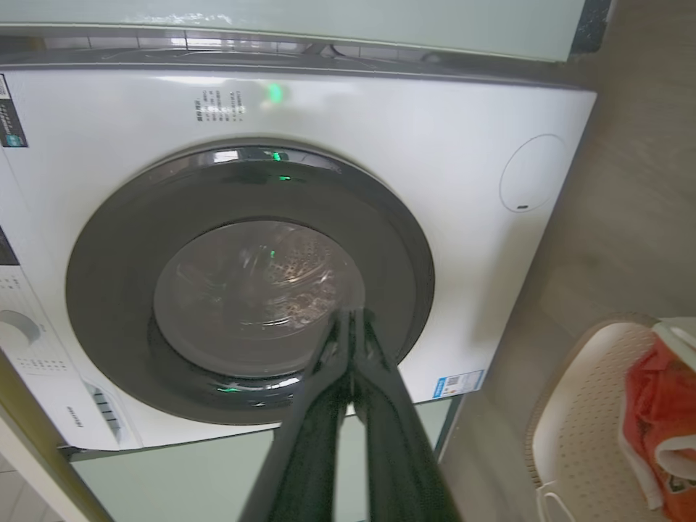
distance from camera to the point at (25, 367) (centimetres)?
49.2
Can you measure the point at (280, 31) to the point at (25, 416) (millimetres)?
665
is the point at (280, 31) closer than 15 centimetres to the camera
nope
